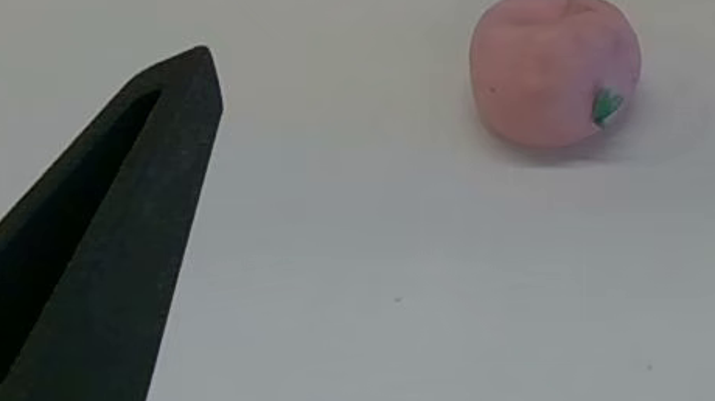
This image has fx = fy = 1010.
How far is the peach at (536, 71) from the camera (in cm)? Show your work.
Real span ≈ 6.3 cm
Opposite edges: (471, 71), (639, 71)
Apparent span = 639 − 471 = 168 px
Depth = focal length × real span ÷ apparent span = 1010 × 6.3 ÷ 168 = 37.9 cm
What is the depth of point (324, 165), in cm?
39.0
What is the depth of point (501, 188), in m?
0.380
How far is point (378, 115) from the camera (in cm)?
40.9
